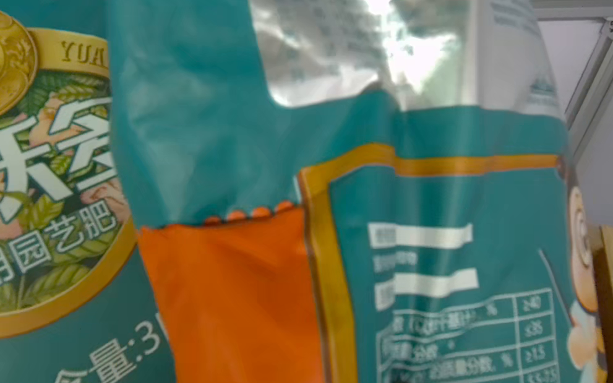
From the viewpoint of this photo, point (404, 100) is 8.8cm away.
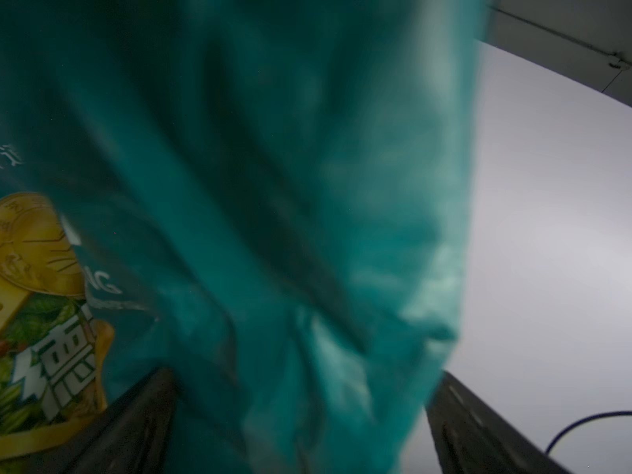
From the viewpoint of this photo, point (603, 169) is 46.8cm away.
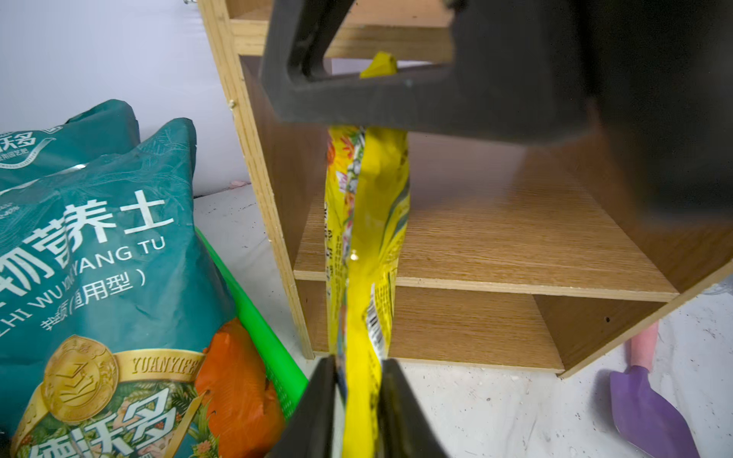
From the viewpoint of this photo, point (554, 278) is 20.9cm away.
